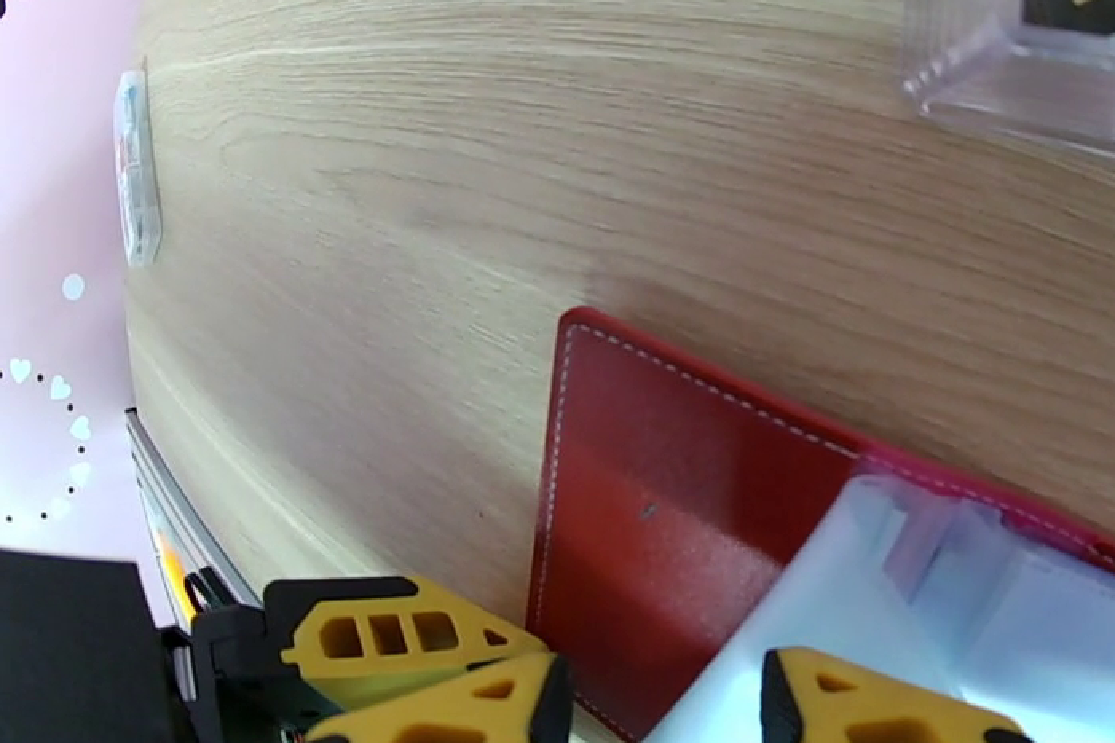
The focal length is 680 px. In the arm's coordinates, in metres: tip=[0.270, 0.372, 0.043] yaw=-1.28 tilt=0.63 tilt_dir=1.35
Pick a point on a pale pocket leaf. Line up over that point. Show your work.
Pale pocket leaf: at (843, 627)
Spot straight below the gripper: (759, 588)
Error right in the picture ≈ 0.020 m
Error up in the picture ≈ 0.003 m
Picture right, in the arm's axes = (cos(yaw), sin(yaw)) = (cos(-1.28), sin(-1.28)) = (0.287, -0.958)
Picture up, in the arm's axes = (-sin(yaw), cos(yaw)) = (0.958, 0.287)
Move = error right * picture right + error up * picture up = 0.020 * (0.287, -0.958) + 0.003 * (0.958, 0.287) = (0.009, -0.018) m
Goal = tip + move = (0.270, 0.372) + (0.009, -0.018) = (0.279, 0.354) m
Distance to move = sqrt(0.009^2 + (-0.018)^2) = 0.02012 m
Lined up already (within 0.02 m)? 0.02012 >= 0.02, so no
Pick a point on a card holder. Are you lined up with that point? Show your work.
Card holder: at (667, 531)
Spot straight below the gripper: (759, 588)
Error right in the picture ≈ -0.019 m
Error up in the picture ≈ 0.007 m
Picture right, in the arm's axes = (cos(yaw), sin(yaw)) = (cos(-1.28), sin(-1.28)) = (0.287, -0.958)
Picture up, in the arm's axes = (-sin(yaw), cos(yaw)) = (0.958, 0.287)
Move = error right * picture right + error up * picture up = -0.019 * (0.287, -0.958) + 0.007 * (0.958, 0.287) = (0.001, 0.020) m
Goal = tip + move = (0.270, 0.372) + (0.001, 0.020) = (0.271, 0.392) m
Distance to move = sqrt(0.001^2 + 0.020^2) = 0.02002 m
Lined up (within 0.02 m)? 0.02002 >= 0.02, so no
